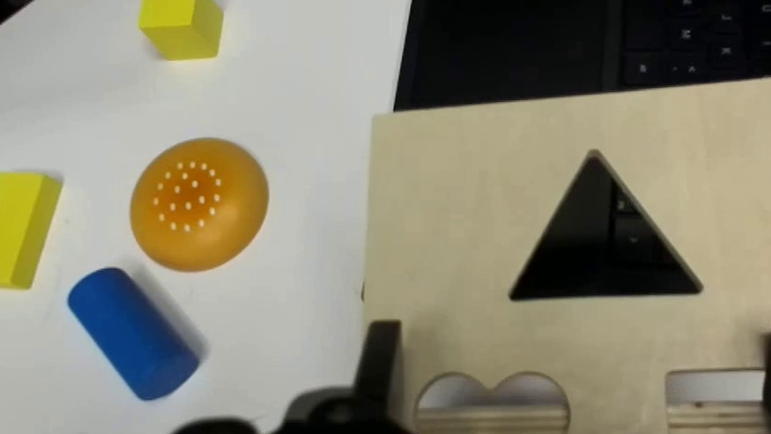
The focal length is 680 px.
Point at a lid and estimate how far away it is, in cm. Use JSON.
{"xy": [464, 238], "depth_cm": 17.8}
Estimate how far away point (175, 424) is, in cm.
31.5
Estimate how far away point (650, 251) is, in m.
0.293
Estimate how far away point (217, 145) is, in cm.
34.6
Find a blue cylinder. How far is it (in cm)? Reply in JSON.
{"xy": [133, 331], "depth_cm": 30.3}
